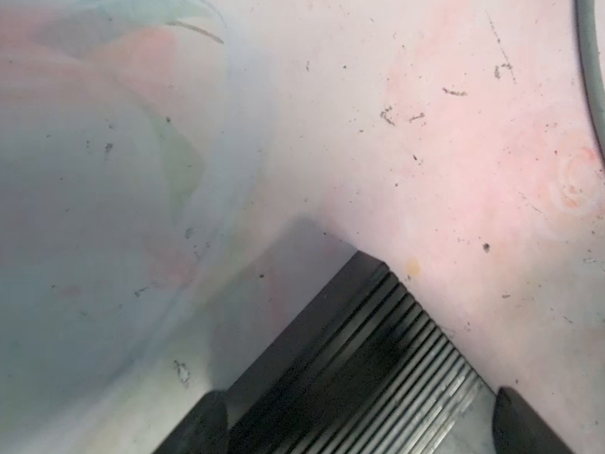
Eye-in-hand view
(1) Tell me how far into the scene the switch at column 358, row 373 sits, measured from the camera. A rough figure will do.
Solution: 11 centimetres
